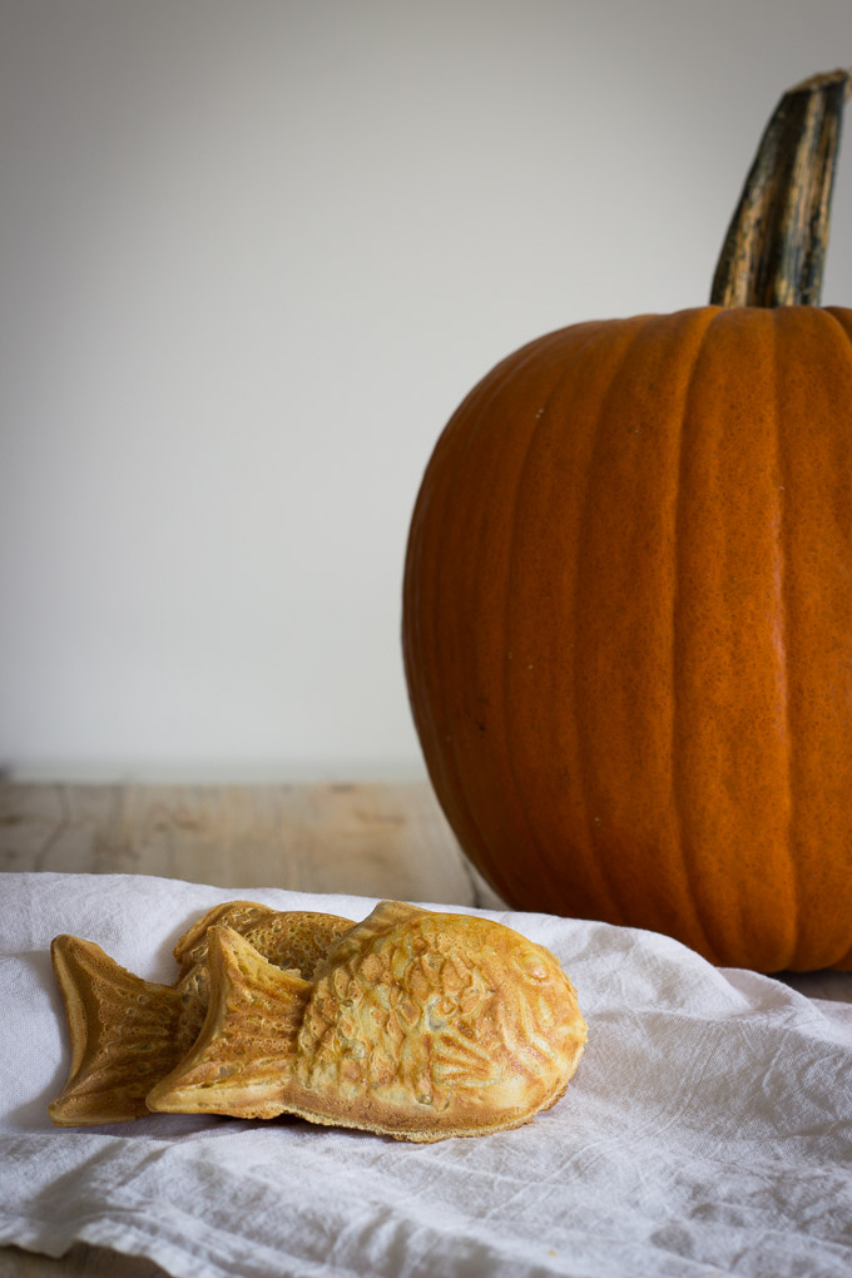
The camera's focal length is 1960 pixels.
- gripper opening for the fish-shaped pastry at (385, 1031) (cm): 7.0
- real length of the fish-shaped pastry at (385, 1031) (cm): 13.6
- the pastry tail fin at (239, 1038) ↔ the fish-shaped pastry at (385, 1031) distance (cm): 4.5
